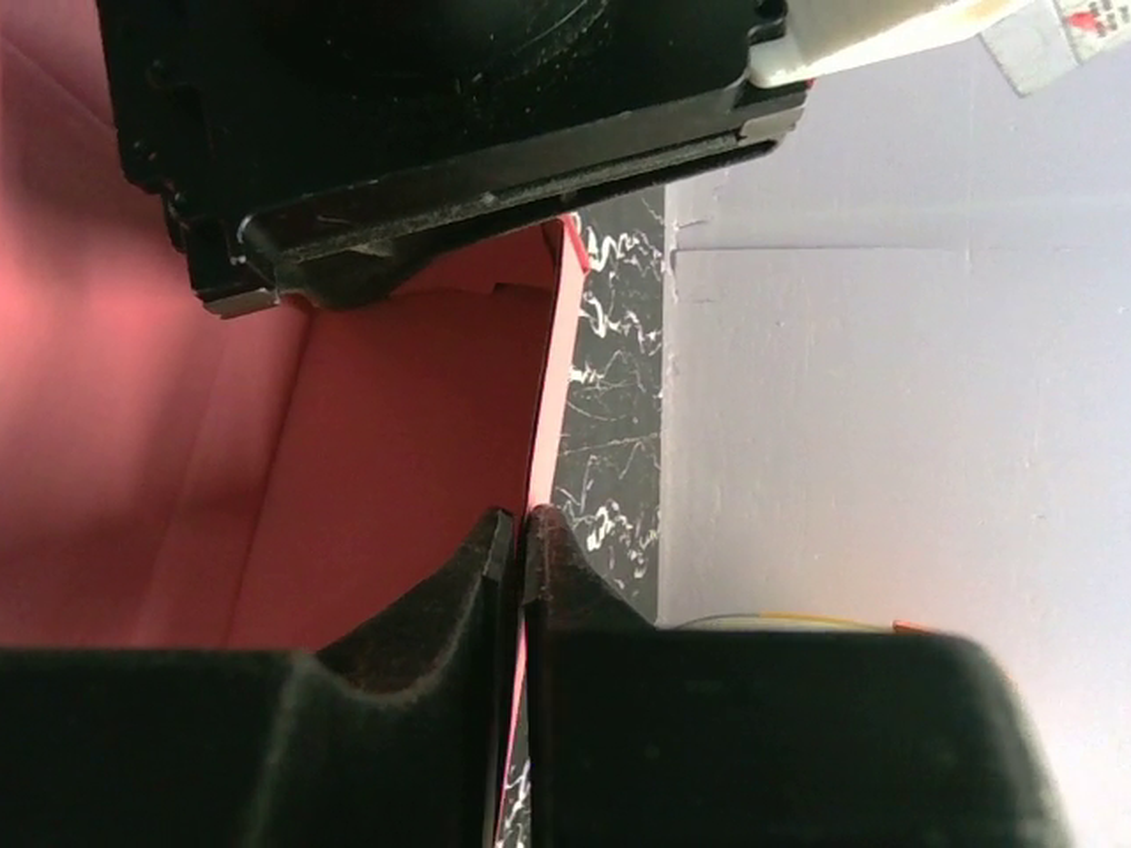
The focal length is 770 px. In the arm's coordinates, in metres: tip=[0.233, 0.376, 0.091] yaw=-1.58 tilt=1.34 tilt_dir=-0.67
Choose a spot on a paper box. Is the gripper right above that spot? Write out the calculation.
Paper box: at (37, 389)
Going straight down, the gripper lands at: (210, 509)
Error right in the picture ≈ -0.040 m
Error up in the picture ≈ 0.026 m
Picture right, in the arm's axes = (cos(yaw), sin(yaw)) = (cos(-1.58), sin(-1.58)) = (-0.009, -1.000)
Picture up, in the arm's axes = (-sin(yaw), cos(yaw)) = (1.000, -0.009)
Move = error right × picture right + error up × picture up = -0.040 × (-0.009, -1.000) + 0.026 × (1.000, -0.009) = (0.026, 0.040) m
Target = tip + move = (0.233, 0.376) + (0.026, 0.040) = (0.259, 0.416) m
Distance to move = √(0.026² + 0.040²) = 0.048 m
Lined up (within 0.02 m)? 0.048 ≥ 0.02, so no
